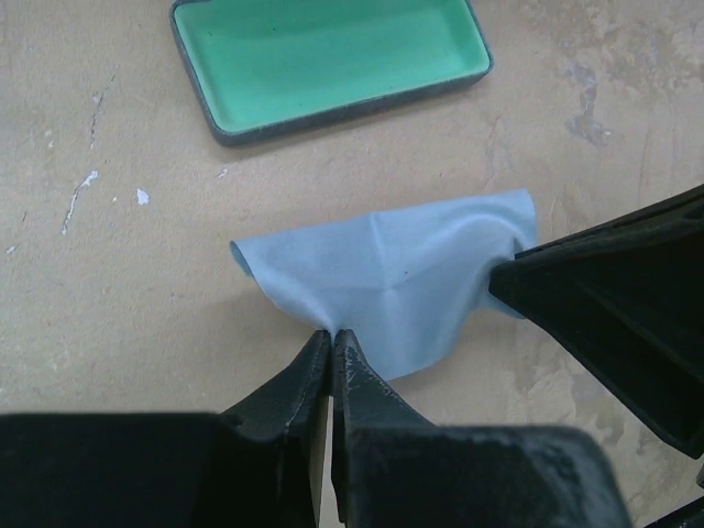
* **point-to-point distance the cloth seen at (380,275)–the surface at (539,73):** 20.6cm
* **the case seen at (330,55)–the surface at (543,287) distance:** 16.3cm
* **the cloth seen at (380,275) camera distance:** 15.6cm
* **farther from lens, the case seen at (330,55) or the surface at (36,56):** the case seen at (330,55)
* **estimated depth of the surface at (300,182):** 21.3cm
